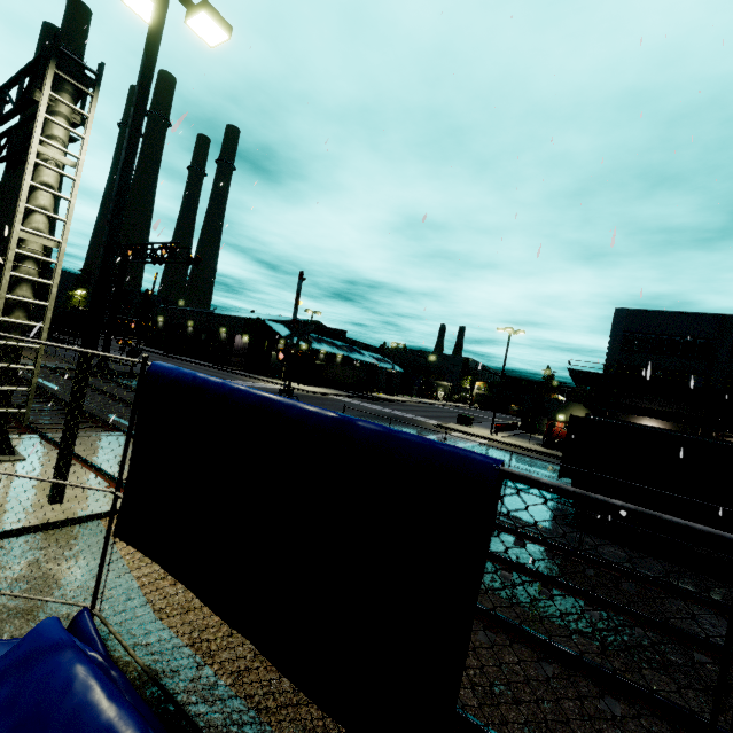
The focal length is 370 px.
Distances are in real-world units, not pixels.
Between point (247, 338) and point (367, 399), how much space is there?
21.3 meters

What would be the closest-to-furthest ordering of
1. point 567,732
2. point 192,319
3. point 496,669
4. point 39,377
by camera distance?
point 567,732 → point 496,669 → point 39,377 → point 192,319

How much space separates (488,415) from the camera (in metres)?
73.4

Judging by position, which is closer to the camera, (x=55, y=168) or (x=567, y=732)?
(x=567, y=732)

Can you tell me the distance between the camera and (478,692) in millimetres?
4274

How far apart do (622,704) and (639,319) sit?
40849 mm

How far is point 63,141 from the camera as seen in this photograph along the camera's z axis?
8107 mm

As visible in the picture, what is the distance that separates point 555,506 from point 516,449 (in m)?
15.3

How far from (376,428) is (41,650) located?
3.89 metres

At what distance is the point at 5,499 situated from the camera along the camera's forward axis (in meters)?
6.42

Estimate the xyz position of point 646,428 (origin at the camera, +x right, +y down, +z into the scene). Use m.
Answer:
(9.15, 2.05, 11.97)

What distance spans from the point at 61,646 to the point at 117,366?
30.9 meters

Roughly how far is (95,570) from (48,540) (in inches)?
47.0

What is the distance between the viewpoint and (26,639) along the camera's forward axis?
3.62 meters

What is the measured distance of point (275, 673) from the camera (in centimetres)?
405

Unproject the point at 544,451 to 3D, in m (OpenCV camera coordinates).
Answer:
(14.32, 6.89, 29.50)

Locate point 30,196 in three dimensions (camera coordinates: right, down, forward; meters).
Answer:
(-7.19, -3.62, 7.88)

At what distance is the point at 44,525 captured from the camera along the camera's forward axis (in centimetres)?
596

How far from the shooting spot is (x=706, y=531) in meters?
1.69

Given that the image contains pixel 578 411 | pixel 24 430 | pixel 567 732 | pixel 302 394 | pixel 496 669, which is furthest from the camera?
pixel 578 411

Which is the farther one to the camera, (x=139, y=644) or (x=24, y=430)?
(x=24, y=430)

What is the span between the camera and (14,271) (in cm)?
785

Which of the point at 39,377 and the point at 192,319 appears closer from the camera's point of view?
the point at 39,377
